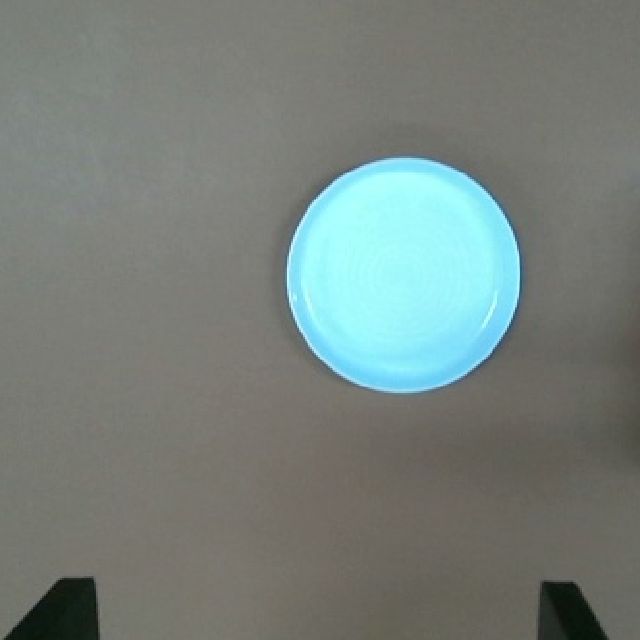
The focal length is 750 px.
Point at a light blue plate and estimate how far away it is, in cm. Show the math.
Location: (403, 274)
Edges: (403, 159), (403, 392)
Size in pixels = 392 - 159 = 233 px
Physical size ≈ 18.6 cm
Distance from the camera = focal length · physical size / size in pixels = 750 · 18.6 / 233 = 59.9 cm
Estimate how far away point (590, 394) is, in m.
0.635
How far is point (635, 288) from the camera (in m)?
0.624
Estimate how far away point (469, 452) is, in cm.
63.7
